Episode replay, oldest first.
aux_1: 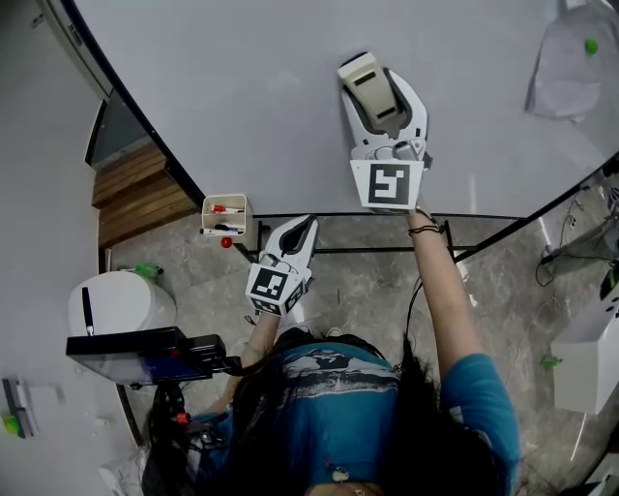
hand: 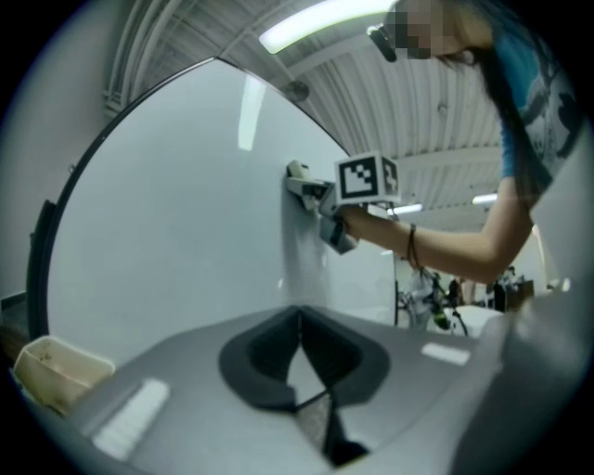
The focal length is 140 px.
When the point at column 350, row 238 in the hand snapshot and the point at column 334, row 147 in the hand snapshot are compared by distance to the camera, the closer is the point at column 350, row 238 in the hand snapshot.
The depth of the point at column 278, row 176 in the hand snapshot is 0.286 m.
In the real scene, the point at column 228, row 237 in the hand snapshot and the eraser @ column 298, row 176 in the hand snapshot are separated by 0.183 m, point to point.
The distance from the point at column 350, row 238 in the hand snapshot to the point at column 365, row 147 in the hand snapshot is 2.098 m.
